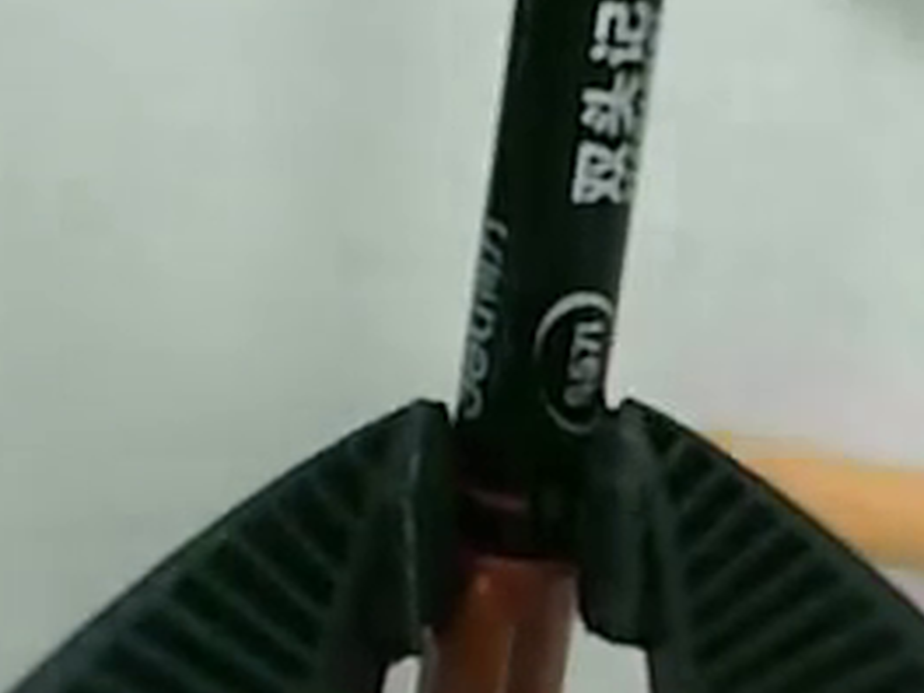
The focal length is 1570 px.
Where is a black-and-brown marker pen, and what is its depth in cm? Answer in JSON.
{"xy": [607, 26], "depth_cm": 12.4}
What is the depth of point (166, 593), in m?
0.106
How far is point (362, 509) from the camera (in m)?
0.117
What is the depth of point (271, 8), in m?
0.223
